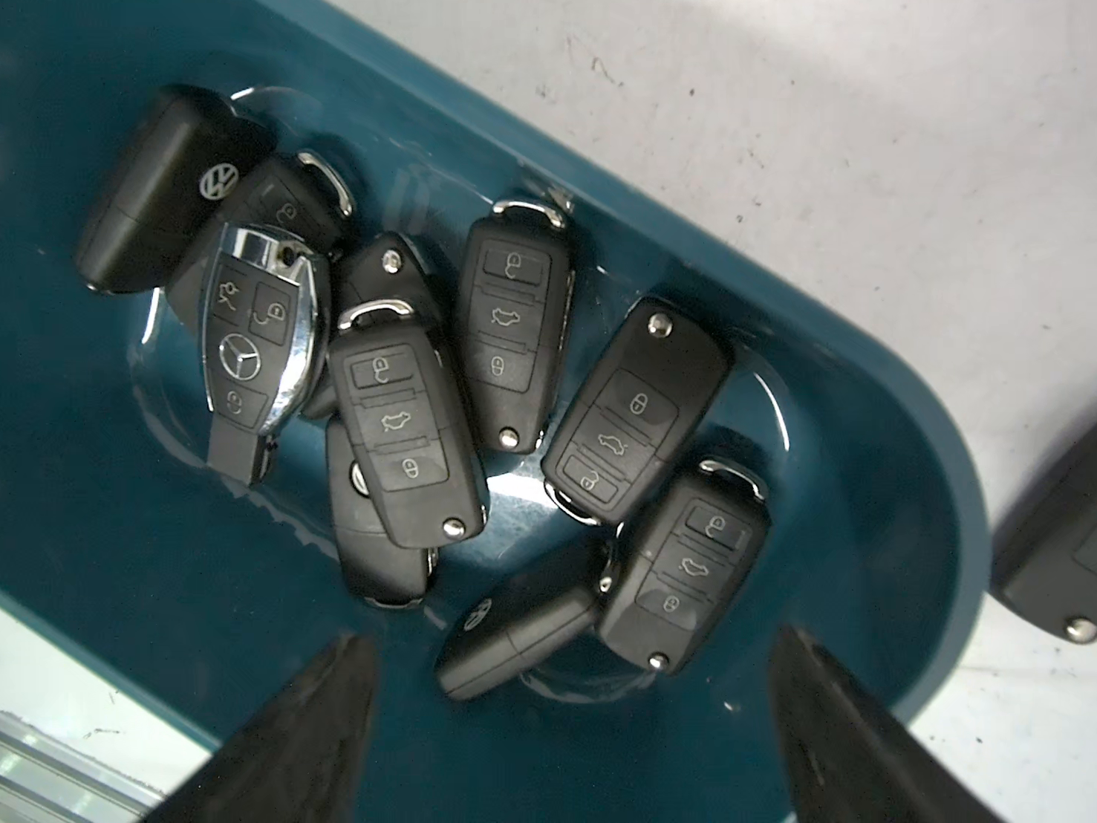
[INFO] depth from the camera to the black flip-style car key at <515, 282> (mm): 137
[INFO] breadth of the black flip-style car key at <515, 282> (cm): 3.2
